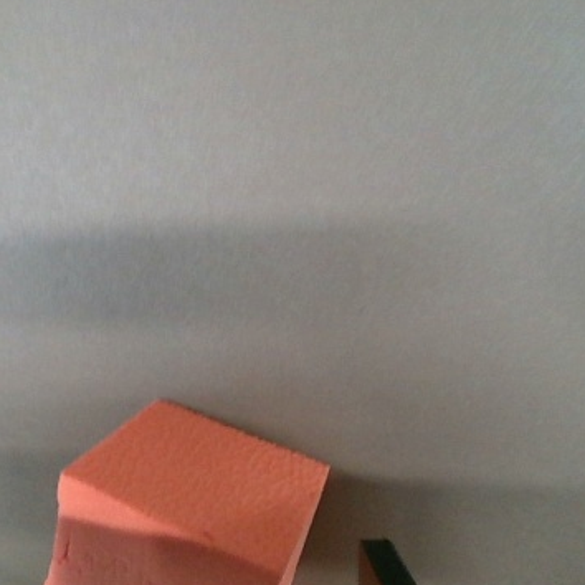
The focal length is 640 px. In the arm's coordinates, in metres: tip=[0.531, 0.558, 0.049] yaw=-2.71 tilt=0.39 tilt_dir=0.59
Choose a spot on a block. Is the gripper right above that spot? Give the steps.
Block: at (185, 514)
Spot straight below the gripper: (171, 552)
Offset right in the picture: about 0.006 m
Offset up in the picture: about 0.013 m
Picture right, in the arm's axes = (cos(yaw), sin(yaw)) = (cos(-2.71), sin(-2.71)) = (-0.908, -0.418)
Picture up, in the arm's axes = (-sin(yaw), cos(yaw)) = (0.418, -0.908)
Move = offset right * picture right + offset up * picture up = 0.006 * (-0.908, -0.418) + 0.013 * (0.418, -0.908) = (0.000, -0.014) m
Goal = tip + move = (0.531, 0.558) + (0.000, -0.014) = (0.531, 0.544) m
Distance to move = sqrt(0.000^2 + (-0.014)^2) = 0.014 m
Lined up (within 0.02 m)? 0.014 < 0.02, so yes
